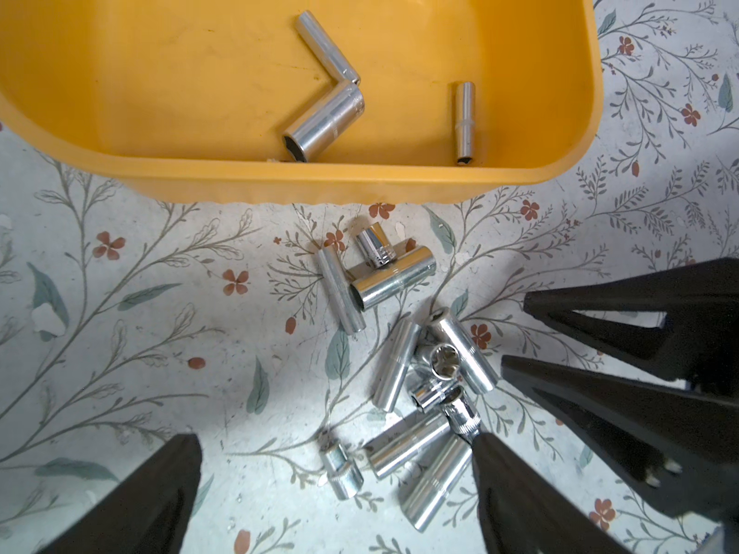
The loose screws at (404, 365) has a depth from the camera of 17.4 centimeters.
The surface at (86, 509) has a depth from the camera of 13.0 centimeters.
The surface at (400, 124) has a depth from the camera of 18.8 centimeters.
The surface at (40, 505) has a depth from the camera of 12.5 centimeters.
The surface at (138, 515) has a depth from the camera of 6.4 centimeters.
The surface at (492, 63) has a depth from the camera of 20.7 centimeters.
